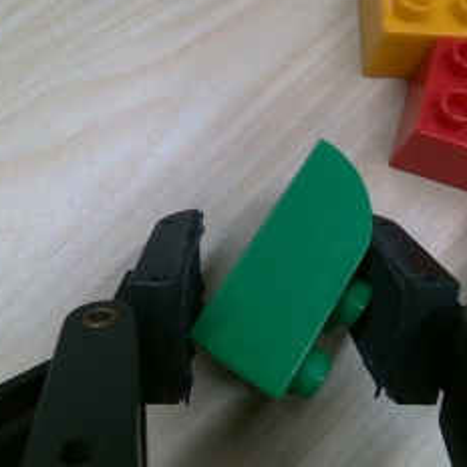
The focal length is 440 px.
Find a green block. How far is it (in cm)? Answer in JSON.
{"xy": [290, 294], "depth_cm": 8.0}
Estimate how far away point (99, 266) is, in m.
0.11
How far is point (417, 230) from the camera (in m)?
0.12
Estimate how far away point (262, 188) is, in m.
0.12
